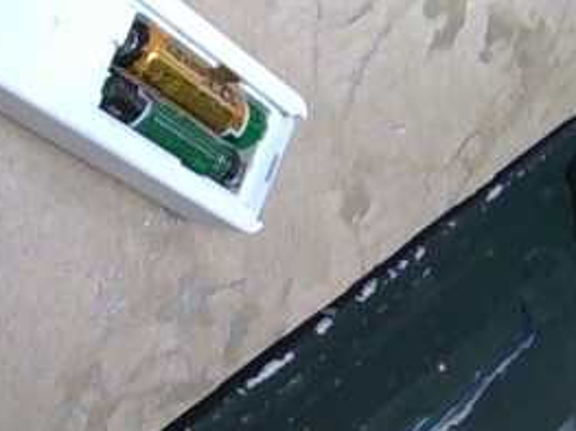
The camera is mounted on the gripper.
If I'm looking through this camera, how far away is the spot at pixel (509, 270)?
Relative to the camera, the spot at pixel (509, 270) sits at a depth of 14.0 inches.
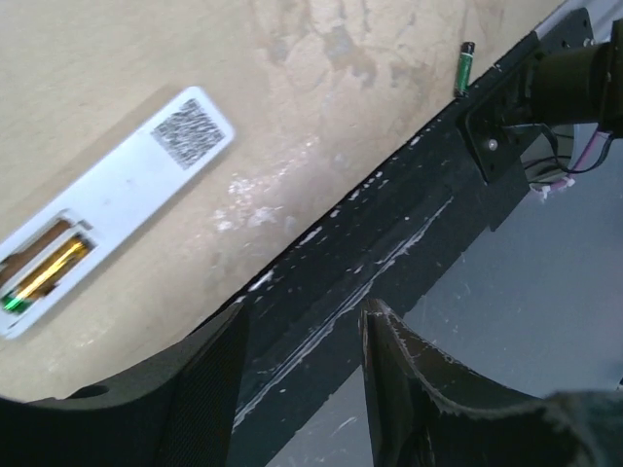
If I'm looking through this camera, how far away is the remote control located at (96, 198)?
Relative to the camera, the remote control located at (96, 198) sits at a depth of 8.1 inches.
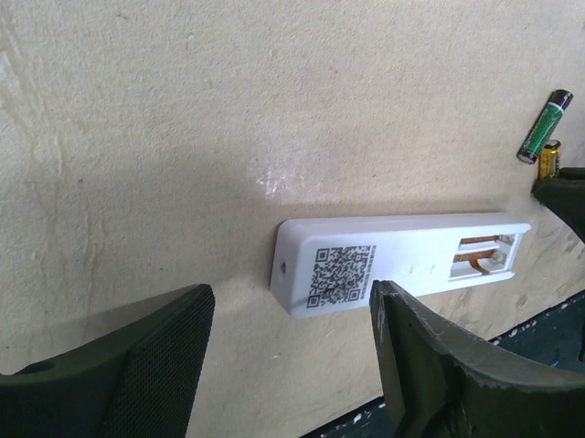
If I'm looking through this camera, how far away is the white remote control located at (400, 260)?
Relative to the camera, the white remote control located at (400, 260) sits at a depth of 6.6 inches.
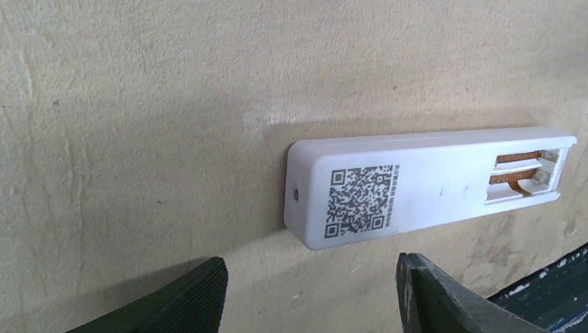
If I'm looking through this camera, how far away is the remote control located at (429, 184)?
Relative to the camera, the remote control located at (429, 184) sits at a depth of 6.3 inches.
